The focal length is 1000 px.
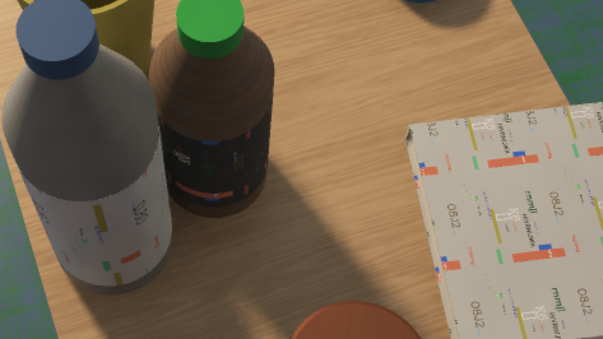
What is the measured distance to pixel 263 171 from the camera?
0.55 metres

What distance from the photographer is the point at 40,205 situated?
1.486 feet

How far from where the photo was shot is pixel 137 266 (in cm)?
51.5

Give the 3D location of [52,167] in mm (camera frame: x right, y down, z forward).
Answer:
(-103, -1, 408)

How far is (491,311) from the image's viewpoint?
1.750 ft

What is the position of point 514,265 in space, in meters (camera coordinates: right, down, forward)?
(0.113, 0.052, 0.546)

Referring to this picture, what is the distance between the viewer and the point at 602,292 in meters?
0.54

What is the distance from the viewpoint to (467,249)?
0.55 metres

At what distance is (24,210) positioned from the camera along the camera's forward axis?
56.0 cm

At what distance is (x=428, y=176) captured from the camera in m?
0.57
